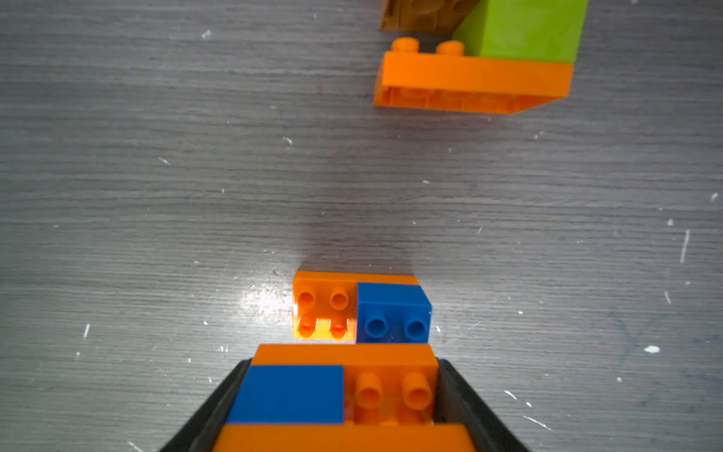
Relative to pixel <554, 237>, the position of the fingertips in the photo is lower.
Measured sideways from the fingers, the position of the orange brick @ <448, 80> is 1.3 inches right.
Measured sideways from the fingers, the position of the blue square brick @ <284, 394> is 0.8 inches left.
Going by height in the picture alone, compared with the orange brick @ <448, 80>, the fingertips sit lower.
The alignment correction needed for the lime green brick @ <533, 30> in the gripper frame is 2.3 inches right and 4.1 inches up.
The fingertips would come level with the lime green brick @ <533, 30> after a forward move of 1.4 inches.
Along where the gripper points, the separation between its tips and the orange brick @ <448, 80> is 1.4 inches.
